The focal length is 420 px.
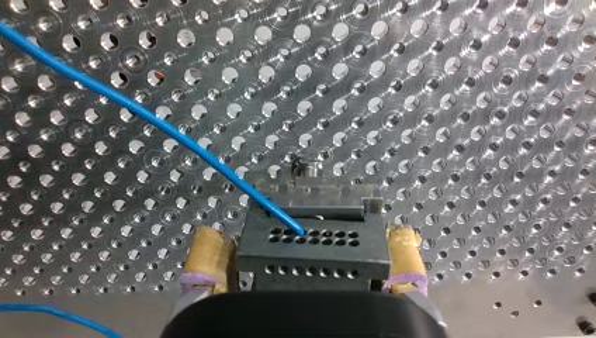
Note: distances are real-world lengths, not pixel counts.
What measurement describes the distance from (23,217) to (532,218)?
33.5 cm

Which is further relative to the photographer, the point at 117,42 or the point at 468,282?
the point at 468,282

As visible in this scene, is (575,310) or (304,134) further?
(575,310)

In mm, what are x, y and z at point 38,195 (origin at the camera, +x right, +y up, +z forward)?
(-165, -9, 269)

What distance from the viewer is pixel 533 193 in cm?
27.4

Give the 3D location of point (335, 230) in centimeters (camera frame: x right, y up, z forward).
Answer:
(1.1, -1.6, 13.7)

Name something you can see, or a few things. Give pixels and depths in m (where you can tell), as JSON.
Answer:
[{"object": "blue cable", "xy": [180, 137]}, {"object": "dark grey block connector", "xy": [314, 244], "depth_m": 0.132}, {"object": "perforated table", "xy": [456, 106], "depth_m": 0.244}]

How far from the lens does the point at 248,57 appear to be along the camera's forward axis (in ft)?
0.750

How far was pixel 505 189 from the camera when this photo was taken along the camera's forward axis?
272mm

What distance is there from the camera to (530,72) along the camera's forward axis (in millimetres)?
235

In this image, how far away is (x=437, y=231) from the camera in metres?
0.287

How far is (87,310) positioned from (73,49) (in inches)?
7.60

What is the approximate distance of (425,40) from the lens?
0.740ft

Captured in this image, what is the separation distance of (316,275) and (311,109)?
0.132m

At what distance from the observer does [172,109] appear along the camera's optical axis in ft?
0.793

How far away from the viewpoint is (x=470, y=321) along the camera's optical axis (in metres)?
0.331
